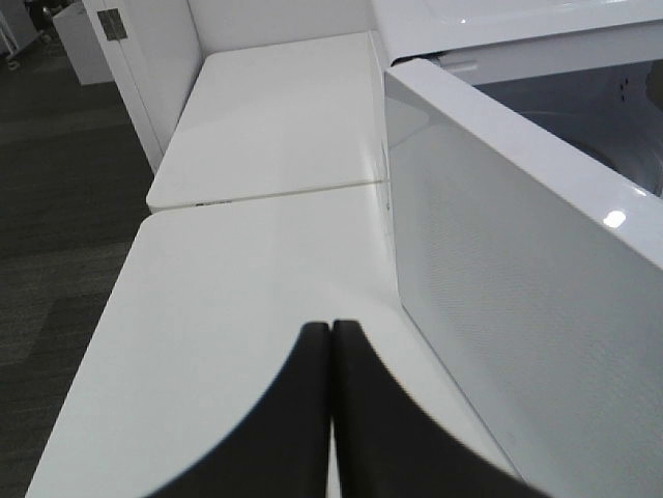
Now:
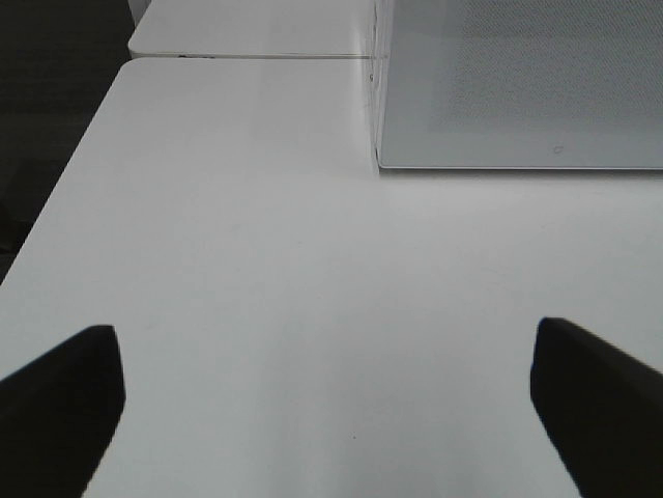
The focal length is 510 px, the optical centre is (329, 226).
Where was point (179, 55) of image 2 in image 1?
[197, 204]
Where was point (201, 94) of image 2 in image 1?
[221, 244]
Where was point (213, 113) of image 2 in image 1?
[235, 263]
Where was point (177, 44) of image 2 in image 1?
[194, 192]
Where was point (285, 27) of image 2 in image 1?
[296, 160]
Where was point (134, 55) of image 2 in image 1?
[153, 210]
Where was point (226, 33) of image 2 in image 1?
[240, 175]
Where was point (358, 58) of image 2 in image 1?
[372, 183]
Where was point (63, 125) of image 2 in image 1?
[94, 258]
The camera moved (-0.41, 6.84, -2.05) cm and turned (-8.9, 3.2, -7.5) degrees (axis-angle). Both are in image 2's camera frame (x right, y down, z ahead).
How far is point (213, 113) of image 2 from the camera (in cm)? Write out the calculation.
Match in image 1: (235, 263)
Lens distortion: small
Without the rotation = (235, 263) rotated by (8.9, -3.2, 7.5) degrees = (206, 169)
Parallax in y = 169 - 113 = 56 px
Pixels from centre = 169 - 226 = -57 px
Depth = (focal length * move down - pixels from centre * move ahead) / parallax = (510 * 6.84 - (-57) * (-2.05)) / 56 = (3488.4 - 116.85) / 56 = 3371.55 / 56 = 60.2 cm
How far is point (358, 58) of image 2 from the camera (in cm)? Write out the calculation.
Match in image 1: (372, 183)
Lens distortion: small
Without the rotation = (372, 183) rotated by (8.9, -3.2, 7.5) degrees = (355, 106)
Parallax in y = 106 - 58 = 48 px
Pixels from centre = 106 - 226 = -120 px
Depth = (focal length * move down - pixels from centre * move ahead) / parallax = (510 * 6.84 - (-120) * (-2.05)) / 48 = (3488.4 - 246) / 48 = 3242.4 / 48 = 67.5 cm
